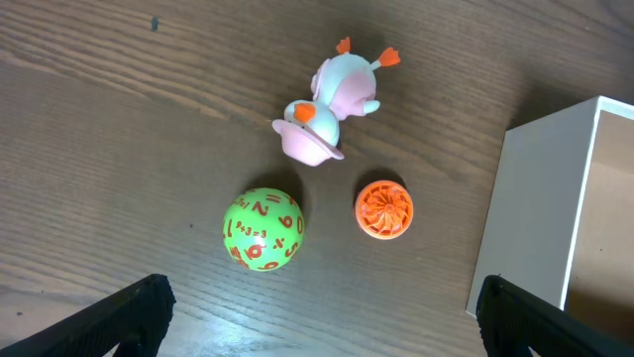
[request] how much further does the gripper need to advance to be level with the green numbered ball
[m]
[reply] 0.121 m from the fingertips.
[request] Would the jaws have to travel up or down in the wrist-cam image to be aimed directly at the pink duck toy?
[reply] Looks like up.
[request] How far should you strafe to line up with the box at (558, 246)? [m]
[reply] 0.165 m right to line up with the box.
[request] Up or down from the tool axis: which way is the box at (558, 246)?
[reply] It's down.
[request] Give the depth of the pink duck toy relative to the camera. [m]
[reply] 0.267 m or so.
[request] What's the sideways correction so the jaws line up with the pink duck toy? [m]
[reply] Around 0.021 m right.
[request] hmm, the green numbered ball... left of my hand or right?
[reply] Left.
